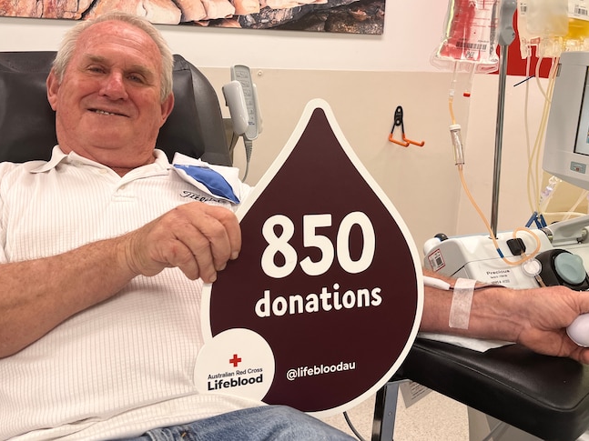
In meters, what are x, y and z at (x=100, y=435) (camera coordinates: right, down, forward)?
(-0.31, 0.34, 0.94)

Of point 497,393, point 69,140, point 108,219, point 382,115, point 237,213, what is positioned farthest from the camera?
point 382,115

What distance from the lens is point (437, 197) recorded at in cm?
278

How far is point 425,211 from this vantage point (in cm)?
277

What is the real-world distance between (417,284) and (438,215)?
1.89 metres

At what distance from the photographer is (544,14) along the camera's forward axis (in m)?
1.55

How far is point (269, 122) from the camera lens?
234 centimetres

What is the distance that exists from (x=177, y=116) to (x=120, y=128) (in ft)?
0.86

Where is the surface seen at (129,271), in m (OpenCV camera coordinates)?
(-0.27, 0.08, 0.97)

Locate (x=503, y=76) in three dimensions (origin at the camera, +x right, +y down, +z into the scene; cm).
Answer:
(52, -36, 151)

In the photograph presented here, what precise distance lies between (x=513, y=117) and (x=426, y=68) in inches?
16.9

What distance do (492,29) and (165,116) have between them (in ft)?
2.92

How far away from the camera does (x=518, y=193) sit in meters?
2.47

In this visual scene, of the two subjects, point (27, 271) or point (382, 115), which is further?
point (382, 115)

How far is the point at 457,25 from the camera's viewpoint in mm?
1573

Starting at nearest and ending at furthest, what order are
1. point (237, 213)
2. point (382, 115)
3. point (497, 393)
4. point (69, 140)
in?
point (237, 213)
point (497, 393)
point (69, 140)
point (382, 115)

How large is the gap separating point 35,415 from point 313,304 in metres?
0.49

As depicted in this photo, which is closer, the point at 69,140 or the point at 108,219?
the point at 108,219

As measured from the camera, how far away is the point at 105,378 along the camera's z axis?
1.00 m

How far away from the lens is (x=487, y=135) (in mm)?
2632

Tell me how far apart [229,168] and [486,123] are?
1.49 metres

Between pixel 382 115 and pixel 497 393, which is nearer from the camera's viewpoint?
pixel 497 393

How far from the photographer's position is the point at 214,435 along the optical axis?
38.3 inches
